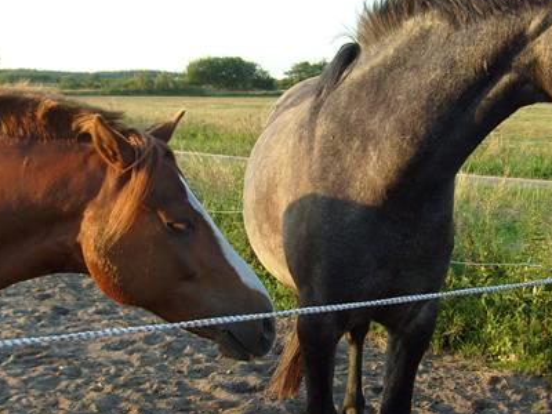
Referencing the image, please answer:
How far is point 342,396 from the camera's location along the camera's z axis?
5244mm

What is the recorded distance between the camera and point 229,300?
8.27 ft

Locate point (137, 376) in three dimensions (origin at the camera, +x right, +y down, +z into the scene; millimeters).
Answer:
(-982, 1199, 5379)

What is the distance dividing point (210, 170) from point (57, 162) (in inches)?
306

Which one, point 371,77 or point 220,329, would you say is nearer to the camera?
point 220,329

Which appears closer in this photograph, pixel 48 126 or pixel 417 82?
pixel 48 126

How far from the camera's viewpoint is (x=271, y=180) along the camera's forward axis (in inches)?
158

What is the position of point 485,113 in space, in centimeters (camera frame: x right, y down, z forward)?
(82, -37, 297)

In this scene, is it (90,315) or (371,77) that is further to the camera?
(90,315)

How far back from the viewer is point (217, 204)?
30.5 ft

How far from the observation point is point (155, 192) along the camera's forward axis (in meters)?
2.42

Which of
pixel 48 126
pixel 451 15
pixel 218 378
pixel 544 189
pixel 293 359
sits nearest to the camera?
pixel 48 126

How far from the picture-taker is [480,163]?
15249 mm

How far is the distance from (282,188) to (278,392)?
1408 millimetres

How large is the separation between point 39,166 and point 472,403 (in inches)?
140

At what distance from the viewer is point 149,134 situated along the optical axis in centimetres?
253

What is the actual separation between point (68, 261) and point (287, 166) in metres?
1.39

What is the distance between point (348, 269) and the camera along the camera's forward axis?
3.23 meters

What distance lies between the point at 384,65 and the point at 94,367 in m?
3.40

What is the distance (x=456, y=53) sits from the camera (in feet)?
9.68

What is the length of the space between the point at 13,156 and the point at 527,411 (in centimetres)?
378

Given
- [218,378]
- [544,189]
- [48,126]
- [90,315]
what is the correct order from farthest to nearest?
[544,189]
[90,315]
[218,378]
[48,126]

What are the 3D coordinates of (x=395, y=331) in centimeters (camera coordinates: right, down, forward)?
(55, 58, 348)
